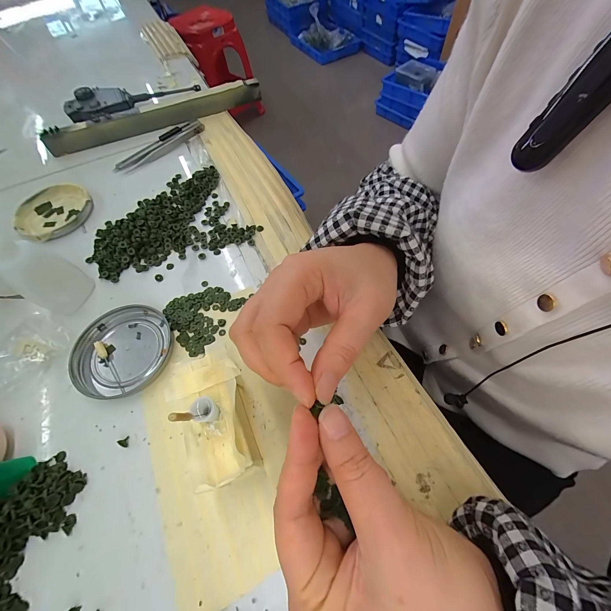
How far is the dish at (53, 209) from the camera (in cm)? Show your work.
Edge pixels: (15, 231), (89, 194)
Real size parallel to the image plane ≈ 9.4 cm
Size in pixels = √((89 - 15)² + (231 - 194)²) = 83 px
Focal length ≈ 280 px
Depth = focal length × real size / size in pixels = 280 × 9.4 / 83 = 31.7 cm
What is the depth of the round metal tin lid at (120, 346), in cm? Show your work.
Edge pixels: (71, 352), (170, 352)
Real size parallel to the image plane ≈ 8.3 cm
Size in pixels = 170 - 71 = 99 px
Depth = focal length × real size / size in pixels = 280 × 8.3 / 99 = 23.5 cm
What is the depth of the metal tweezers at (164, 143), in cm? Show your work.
Edge pixels: (118, 172), (200, 121)
Real size parallel to the image plane ≈ 12.8 cm
Size in pixels = √((200 - 118)² + (172 - 121)²) = 97 px
Depth = focal length × real size / size in pixels = 280 × 12.8 / 97 = 36.9 cm
